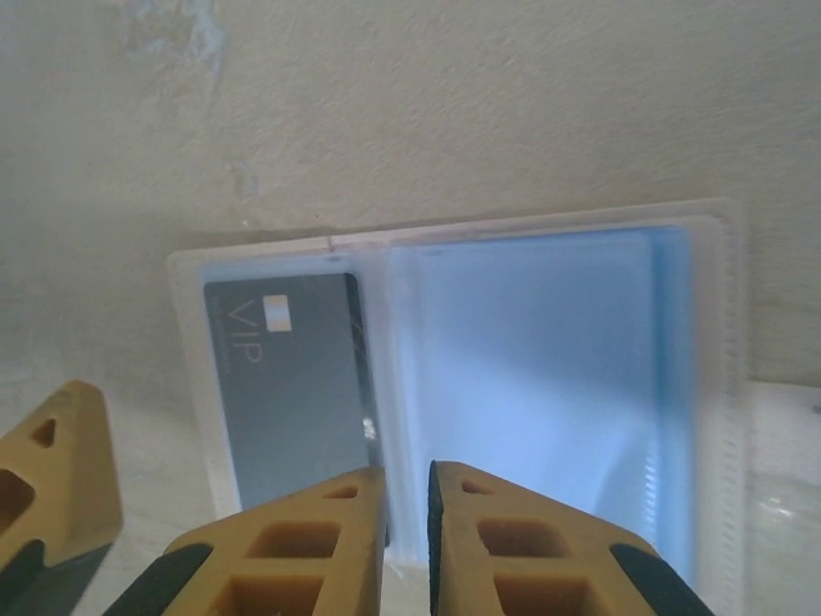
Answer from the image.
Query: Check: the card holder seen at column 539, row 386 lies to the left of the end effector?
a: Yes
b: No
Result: b
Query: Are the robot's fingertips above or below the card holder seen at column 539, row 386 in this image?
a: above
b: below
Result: b
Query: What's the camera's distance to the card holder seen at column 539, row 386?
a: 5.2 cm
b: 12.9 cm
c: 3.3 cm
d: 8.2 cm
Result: b
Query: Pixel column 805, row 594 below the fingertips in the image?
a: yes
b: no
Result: a
